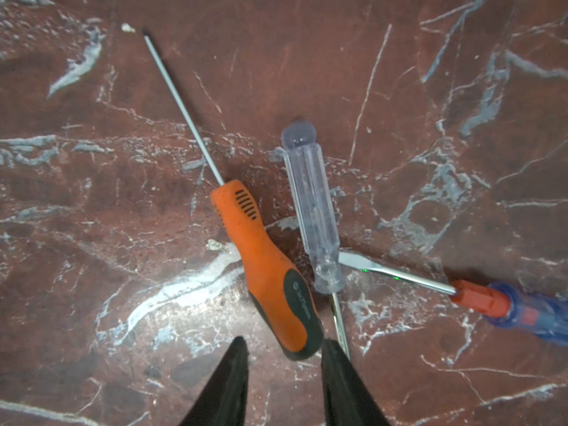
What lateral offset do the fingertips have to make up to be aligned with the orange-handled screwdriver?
0.3 cm left.
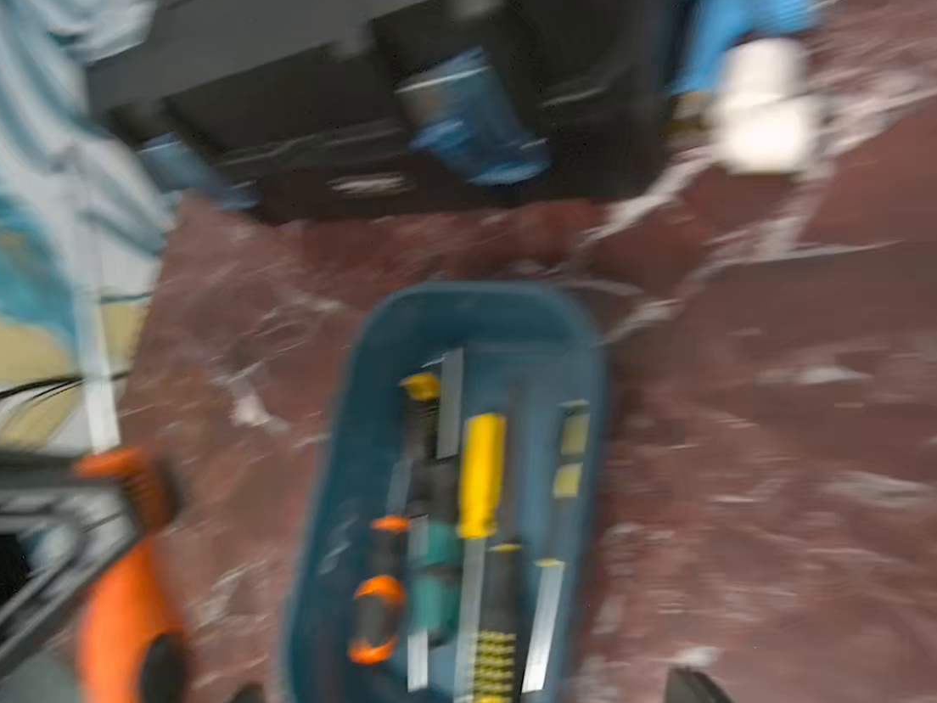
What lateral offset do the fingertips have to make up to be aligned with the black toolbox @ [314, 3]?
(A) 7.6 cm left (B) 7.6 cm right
A
